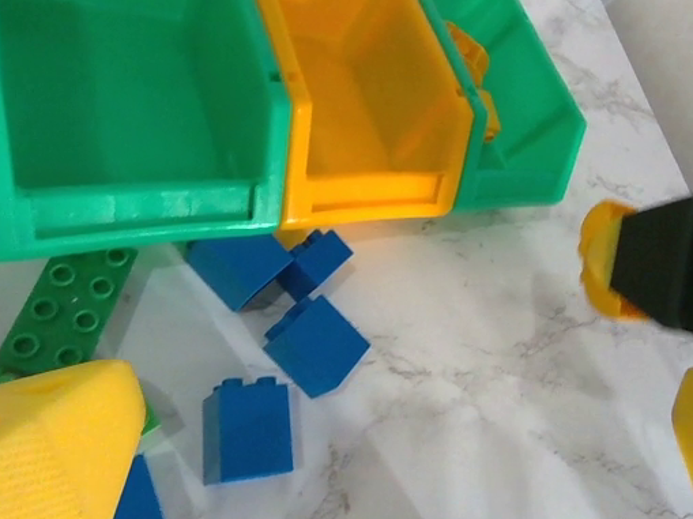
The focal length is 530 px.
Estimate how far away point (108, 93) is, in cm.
29.0
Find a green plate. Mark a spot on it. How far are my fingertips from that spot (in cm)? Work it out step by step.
Where the fingertips would meet: at (407, 392), depth ≈ 9.5 cm
Green plate: at (71, 311), depth ≈ 22.3 cm
Ahead = object depth − fingertip depth = 22.3 − 9.5 = 12.8 cm
Right of the fingertips ≈ -14.1 cm
Down from the fingertips ≈ 0.6 cm
Total distance = √(ahead² + right² + down²) = √(12.8² + (-14.1)² + 0.6²) = 19.1 cm
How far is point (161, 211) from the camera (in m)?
0.236
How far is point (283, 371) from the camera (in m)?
0.281
